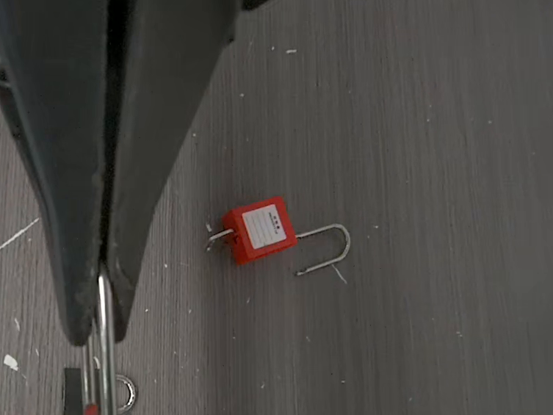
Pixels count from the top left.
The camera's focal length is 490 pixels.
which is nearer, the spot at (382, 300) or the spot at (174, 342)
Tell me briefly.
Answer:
The spot at (174, 342), it seems.
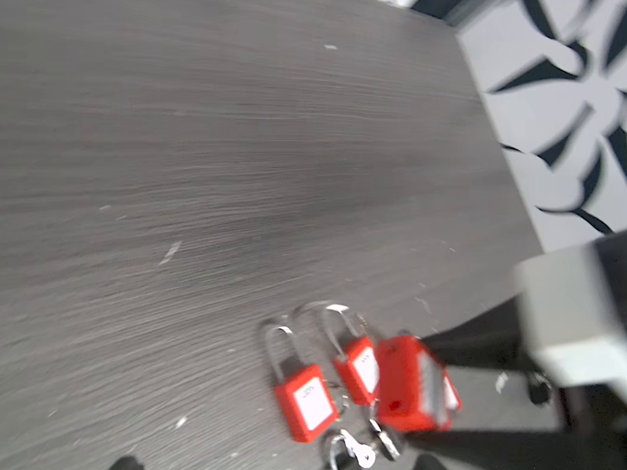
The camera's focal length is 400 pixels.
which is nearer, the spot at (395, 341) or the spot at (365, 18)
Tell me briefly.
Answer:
The spot at (395, 341), it seems.
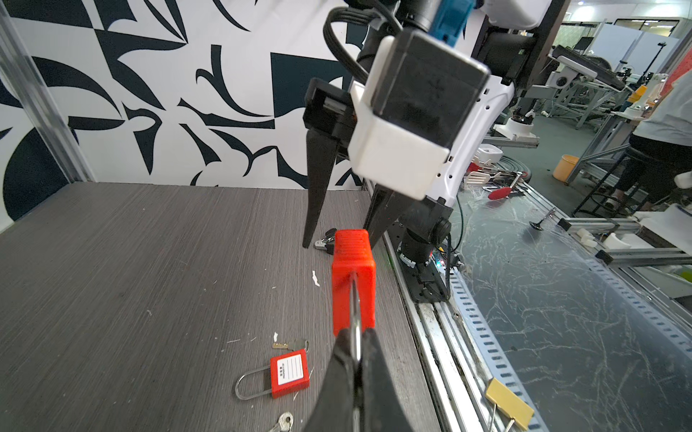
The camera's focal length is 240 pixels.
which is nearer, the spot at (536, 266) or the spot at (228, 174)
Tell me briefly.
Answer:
The spot at (536, 266), it seems.
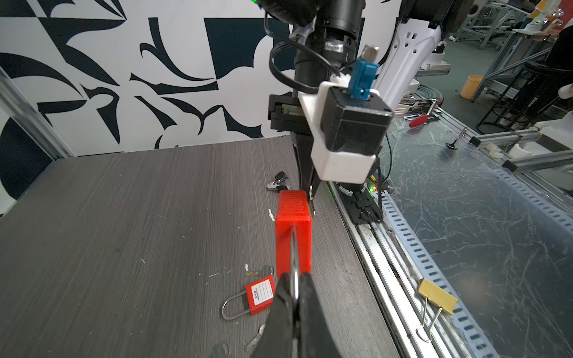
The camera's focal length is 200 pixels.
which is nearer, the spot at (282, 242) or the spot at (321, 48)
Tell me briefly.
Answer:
The spot at (282, 242), it seems.
